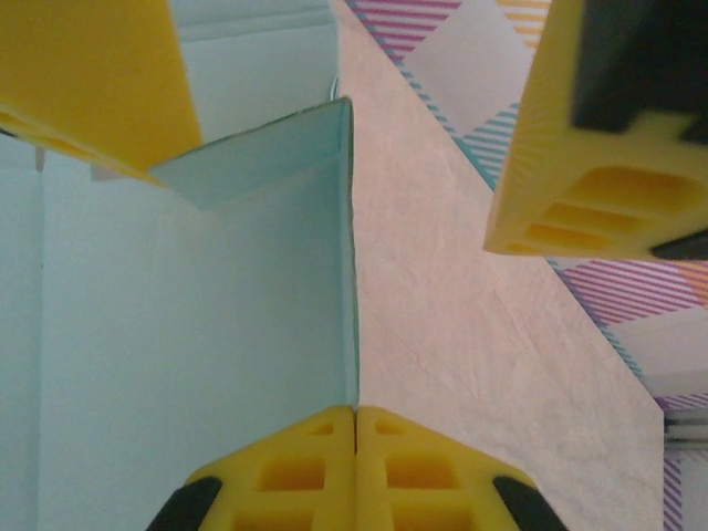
Operator: From where this photo was taken, how far away is the surface at (186, 374)?
A: 9.8cm
B: 49.0cm
C: 28.7cm
D: 16.8cm
Robot: D
Operator: In terms of distance to the camera, which is greater: the surface at (614, 334) or the surface at (486, 216)?
A: the surface at (486, 216)
B: the surface at (614, 334)
Robot: B
Operator: What's the straight distance from the surface at (594, 291) over to the surface at (614, 334)?
A: 6.5cm
B: 3.8cm
C: 2.2cm
D: 1.3cm
Robot: A
Operator: what is distance of the surface at (147, 211) to the camera
A: 18.4cm
B: 10.0cm
Robot: A
Operator: Along the viewing direction, how far away is the surface at (633, 399)?
A: 70.6cm
B: 114.3cm
C: 43.6cm
Robot: C
Operator: Find the distance between the surface at (594, 291) and the camera.
A: 90.9cm
B: 44.7cm
Robot: B
